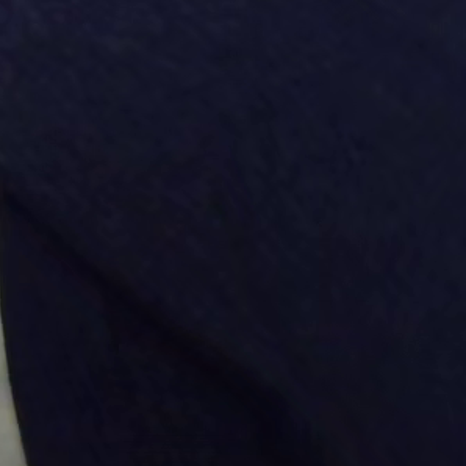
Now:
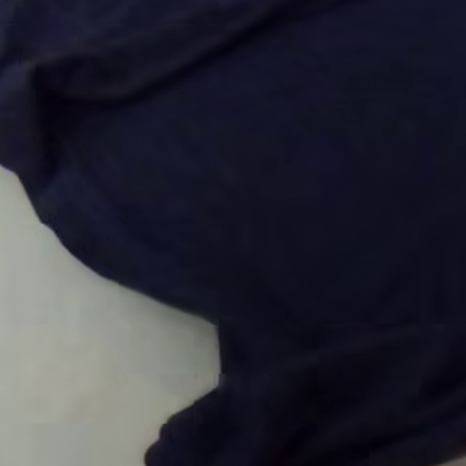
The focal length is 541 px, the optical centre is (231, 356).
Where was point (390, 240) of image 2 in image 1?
[199, 97]
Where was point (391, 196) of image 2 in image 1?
[207, 56]
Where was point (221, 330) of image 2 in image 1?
out of view
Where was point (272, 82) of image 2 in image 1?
out of view
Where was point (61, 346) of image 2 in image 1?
out of view
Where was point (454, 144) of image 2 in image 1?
[286, 19]
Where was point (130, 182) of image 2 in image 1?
out of view
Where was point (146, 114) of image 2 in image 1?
out of view
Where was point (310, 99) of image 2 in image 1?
out of view
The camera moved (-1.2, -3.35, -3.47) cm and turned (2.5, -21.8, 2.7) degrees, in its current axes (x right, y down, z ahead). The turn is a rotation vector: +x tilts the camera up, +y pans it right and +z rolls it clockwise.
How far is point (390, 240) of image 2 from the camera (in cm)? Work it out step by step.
Same point in image 1: (199, 97)
Lens distortion: too large to triangulate
Estimated depth ≈ 18.9 cm
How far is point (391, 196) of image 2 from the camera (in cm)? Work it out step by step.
Same point in image 1: (207, 56)
Lens distortion: too large to triangulate
Estimated depth ≈ 19.2 cm
